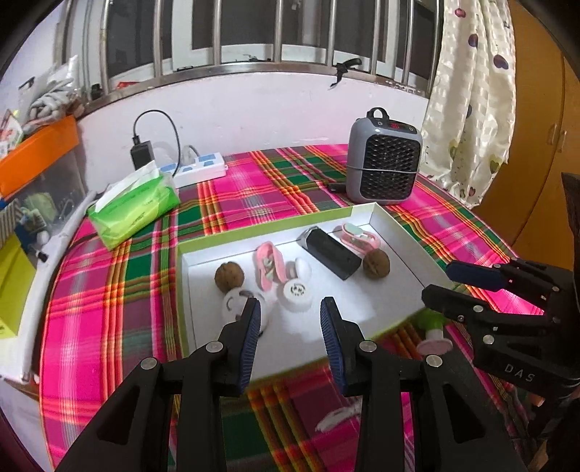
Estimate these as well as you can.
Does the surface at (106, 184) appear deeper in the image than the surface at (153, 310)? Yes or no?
yes

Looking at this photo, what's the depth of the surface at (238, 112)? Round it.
About 45 cm.

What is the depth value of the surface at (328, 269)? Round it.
Somewhere near 23 cm.

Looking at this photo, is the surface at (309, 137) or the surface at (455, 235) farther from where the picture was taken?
Probably the surface at (309, 137).

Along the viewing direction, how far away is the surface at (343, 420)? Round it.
About 13 cm.

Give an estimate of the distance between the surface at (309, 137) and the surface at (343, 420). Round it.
Estimated: 59 cm.

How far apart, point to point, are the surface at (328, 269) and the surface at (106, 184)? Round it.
I'd say 58 cm.

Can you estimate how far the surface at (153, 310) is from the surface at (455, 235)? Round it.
Roughly 42 cm in a straight line.

